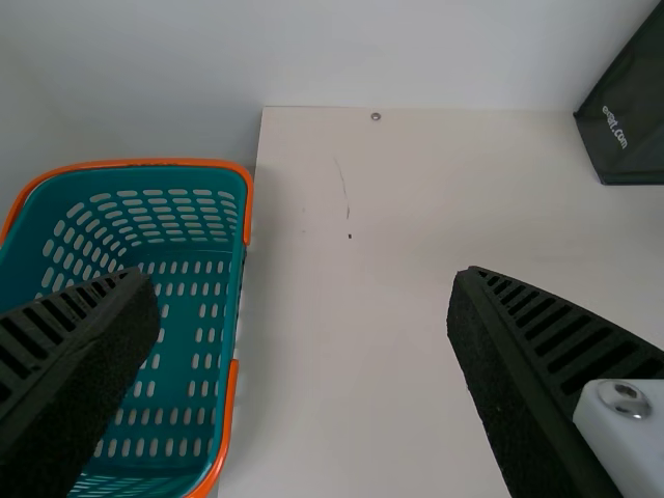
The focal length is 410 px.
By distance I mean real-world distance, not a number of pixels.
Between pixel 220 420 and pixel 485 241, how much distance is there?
1.198 feet

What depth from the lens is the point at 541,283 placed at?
482 millimetres

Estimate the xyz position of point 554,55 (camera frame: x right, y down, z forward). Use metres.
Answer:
(0.300, -0.252, 0.539)

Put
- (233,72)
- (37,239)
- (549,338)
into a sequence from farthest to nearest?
(233,72)
(37,239)
(549,338)

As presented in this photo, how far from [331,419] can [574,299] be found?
31.4cm

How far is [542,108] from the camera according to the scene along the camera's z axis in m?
0.616

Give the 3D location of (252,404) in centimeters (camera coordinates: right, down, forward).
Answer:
(-8.2, 16.6, 41.5)

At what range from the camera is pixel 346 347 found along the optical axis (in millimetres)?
443

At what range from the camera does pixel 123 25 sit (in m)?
0.509

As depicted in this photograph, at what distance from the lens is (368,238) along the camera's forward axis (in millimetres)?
508

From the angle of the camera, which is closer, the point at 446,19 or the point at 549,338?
the point at 549,338

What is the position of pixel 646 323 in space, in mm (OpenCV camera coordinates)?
(361, 93, 459)

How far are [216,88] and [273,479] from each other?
0.511 metres

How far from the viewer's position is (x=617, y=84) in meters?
0.527

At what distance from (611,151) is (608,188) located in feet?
0.163

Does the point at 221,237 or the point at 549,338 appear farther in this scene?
the point at 221,237

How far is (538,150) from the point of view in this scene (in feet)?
1.899

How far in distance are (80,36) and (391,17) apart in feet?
1.325

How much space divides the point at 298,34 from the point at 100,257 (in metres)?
0.411

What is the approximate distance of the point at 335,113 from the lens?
609 mm

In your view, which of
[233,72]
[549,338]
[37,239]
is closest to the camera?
[549,338]

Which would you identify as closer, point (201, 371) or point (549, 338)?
point (549, 338)

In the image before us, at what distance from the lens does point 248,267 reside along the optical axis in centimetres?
48.8
